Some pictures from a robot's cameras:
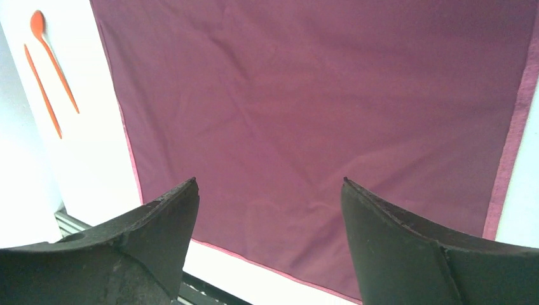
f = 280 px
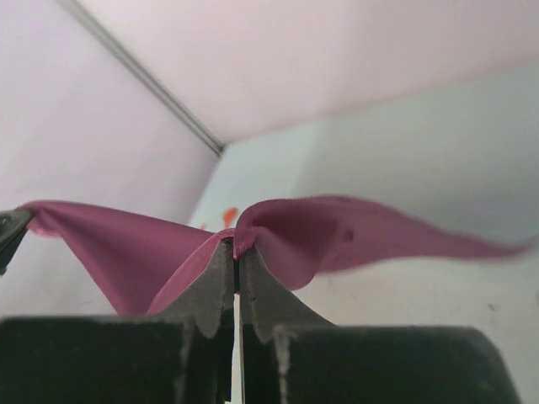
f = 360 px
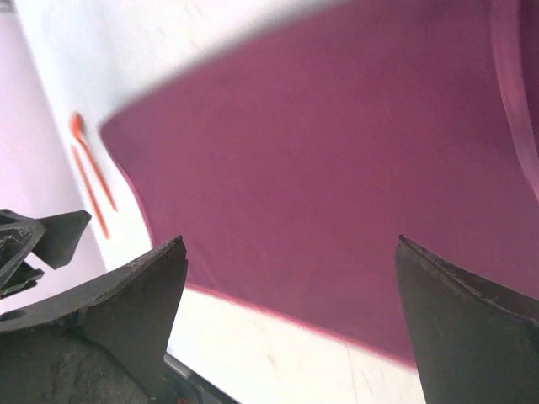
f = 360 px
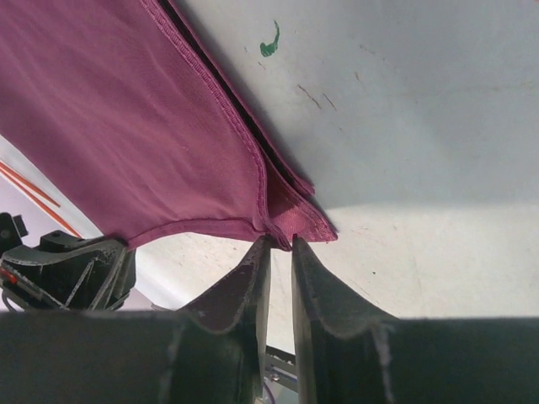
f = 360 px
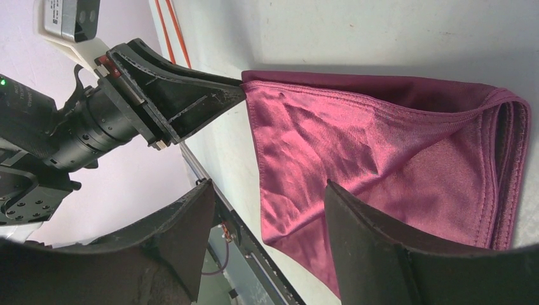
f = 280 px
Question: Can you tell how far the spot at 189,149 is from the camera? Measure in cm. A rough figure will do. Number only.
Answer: 79

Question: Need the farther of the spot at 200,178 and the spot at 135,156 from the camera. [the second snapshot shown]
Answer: spot at 200,178

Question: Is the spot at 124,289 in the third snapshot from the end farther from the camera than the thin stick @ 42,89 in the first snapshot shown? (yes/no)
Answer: No

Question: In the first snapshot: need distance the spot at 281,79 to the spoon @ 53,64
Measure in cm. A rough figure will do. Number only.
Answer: 46

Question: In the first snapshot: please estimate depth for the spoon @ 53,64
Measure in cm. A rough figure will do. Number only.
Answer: 48

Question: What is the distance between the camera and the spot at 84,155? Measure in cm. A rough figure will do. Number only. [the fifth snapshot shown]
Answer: 27

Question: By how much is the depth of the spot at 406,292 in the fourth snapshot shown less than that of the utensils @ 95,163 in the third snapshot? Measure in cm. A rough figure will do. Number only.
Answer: 46

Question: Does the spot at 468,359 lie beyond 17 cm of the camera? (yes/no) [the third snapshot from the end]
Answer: No

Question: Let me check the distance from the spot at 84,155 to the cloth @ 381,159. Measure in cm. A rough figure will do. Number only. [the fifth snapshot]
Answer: 27

